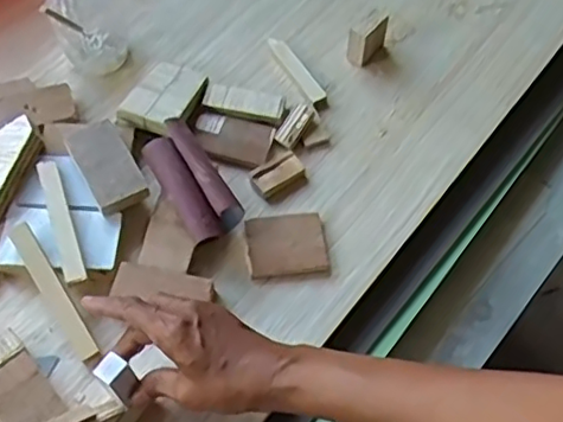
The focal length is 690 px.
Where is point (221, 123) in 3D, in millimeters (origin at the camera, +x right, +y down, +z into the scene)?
(-54, -77, 611)

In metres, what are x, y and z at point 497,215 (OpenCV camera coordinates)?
(0.199, 0.004, 0.645)

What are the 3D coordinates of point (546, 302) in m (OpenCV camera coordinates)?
(0.526, 0.182, 1.388)

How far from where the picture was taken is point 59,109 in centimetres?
59.8

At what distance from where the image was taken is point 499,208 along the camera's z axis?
2.120 feet

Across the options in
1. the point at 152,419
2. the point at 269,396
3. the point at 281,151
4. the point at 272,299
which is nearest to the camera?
the point at 269,396

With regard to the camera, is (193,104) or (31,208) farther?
(193,104)

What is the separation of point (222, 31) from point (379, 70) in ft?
0.52

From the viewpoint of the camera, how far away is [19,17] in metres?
0.69

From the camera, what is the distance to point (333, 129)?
621 mm

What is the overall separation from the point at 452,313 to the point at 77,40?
1.325 ft

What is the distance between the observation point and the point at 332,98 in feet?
2.09

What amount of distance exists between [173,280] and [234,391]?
130 mm

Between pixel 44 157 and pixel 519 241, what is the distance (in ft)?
1.41

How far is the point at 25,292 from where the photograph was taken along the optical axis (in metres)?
0.53

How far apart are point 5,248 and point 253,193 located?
20.2 centimetres

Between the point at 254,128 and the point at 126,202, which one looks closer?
the point at 126,202

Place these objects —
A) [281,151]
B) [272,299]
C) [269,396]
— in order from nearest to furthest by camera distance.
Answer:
[269,396] < [272,299] < [281,151]

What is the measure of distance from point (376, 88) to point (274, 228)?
185 millimetres

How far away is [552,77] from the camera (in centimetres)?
70.4

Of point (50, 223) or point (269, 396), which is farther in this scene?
point (50, 223)

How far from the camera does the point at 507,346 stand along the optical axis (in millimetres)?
1327

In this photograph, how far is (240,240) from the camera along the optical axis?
55.7cm
